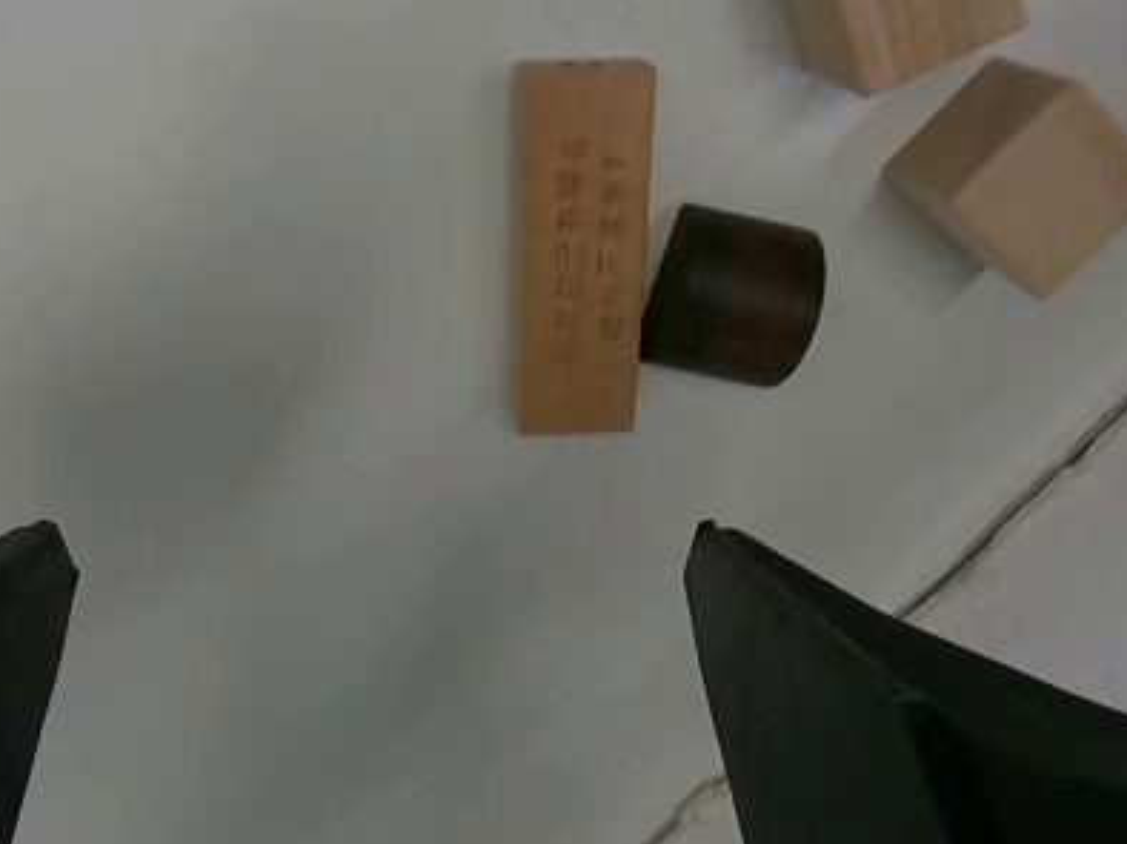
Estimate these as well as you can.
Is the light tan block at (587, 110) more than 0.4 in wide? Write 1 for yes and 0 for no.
1
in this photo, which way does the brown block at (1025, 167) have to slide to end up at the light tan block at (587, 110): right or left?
left
